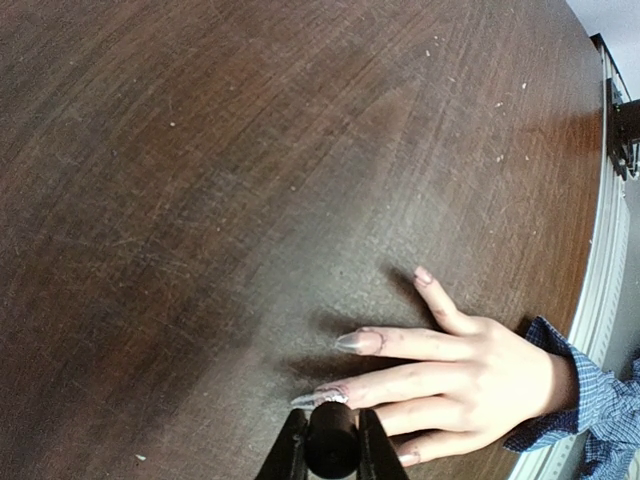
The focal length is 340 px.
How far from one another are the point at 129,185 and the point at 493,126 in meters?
0.237

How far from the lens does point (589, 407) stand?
177mm

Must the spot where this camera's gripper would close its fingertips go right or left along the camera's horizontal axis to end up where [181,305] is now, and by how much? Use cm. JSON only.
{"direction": "left", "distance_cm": 6.2}

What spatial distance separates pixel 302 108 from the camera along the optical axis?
155 mm

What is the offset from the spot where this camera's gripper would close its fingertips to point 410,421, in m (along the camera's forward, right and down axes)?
(0.052, 0.038, 0.029)

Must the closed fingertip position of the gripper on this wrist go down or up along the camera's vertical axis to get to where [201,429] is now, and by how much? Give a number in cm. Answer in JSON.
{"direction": "down", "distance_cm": 2.7}

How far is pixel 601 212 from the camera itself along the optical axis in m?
0.317

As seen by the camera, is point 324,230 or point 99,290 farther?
point 324,230

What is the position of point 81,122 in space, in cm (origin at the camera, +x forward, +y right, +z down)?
(11.0, -10.6, -5.5)

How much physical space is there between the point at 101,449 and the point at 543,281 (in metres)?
0.318

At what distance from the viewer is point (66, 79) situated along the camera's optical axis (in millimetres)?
105

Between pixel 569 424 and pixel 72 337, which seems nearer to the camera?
pixel 72 337

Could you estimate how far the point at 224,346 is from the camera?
136mm

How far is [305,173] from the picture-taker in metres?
0.155

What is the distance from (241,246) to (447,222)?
121 millimetres

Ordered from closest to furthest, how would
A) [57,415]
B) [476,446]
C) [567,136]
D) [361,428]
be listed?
1. [361,428]
2. [57,415]
3. [476,446]
4. [567,136]

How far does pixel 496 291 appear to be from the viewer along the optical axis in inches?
8.37

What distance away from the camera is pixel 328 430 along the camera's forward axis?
7.6 centimetres

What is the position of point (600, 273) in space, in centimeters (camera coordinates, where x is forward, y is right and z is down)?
(30.7, 31.9, 2.7)

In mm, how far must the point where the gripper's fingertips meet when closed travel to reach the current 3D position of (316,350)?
62

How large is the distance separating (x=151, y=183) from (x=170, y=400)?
92 millimetres

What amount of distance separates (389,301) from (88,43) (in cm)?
20.0

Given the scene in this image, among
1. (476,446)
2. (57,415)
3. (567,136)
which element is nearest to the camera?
(57,415)

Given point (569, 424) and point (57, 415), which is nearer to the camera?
point (57, 415)

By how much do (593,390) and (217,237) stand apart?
273 millimetres

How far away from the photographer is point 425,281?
0.163 metres

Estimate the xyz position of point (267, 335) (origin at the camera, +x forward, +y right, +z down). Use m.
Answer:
(0.144, -0.027, 0.038)
